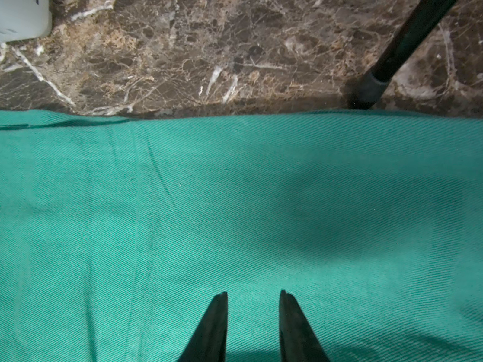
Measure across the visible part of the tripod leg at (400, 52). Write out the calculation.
True span ≈ 1.3 cm
Edge pixels: (389, 43), (408, 58)
Span in the image = √((408 − 389)² + (58 − 43)²) = 24 px
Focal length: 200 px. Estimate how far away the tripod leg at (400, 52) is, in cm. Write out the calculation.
Depth = focal length × true span ÷ span in the image = 200 × 1.3 ÷ 24 = 10.8 cm
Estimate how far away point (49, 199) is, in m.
0.17
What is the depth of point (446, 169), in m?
0.14
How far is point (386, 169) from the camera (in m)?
0.14
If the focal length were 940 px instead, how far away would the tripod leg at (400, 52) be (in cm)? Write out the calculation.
Depth = focal length × true span ÷ span in the image = 940 × 1.3 ÷ 24 = 50.9 cm
